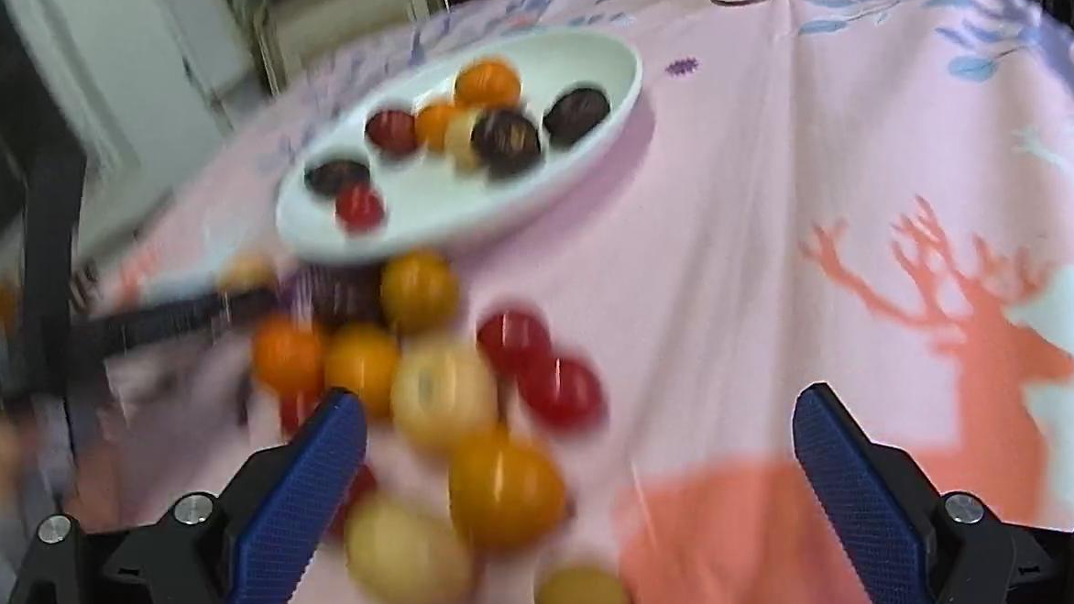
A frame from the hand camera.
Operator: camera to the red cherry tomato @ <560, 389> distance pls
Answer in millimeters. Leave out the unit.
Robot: 183
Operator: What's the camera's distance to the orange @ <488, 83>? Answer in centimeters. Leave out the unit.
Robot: 36.8
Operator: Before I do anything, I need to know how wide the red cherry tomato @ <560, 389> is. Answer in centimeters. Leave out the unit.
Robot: 2.6
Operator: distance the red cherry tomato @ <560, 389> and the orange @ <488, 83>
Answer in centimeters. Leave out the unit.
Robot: 24.6
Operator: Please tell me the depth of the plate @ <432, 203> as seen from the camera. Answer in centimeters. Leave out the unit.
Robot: 32.8
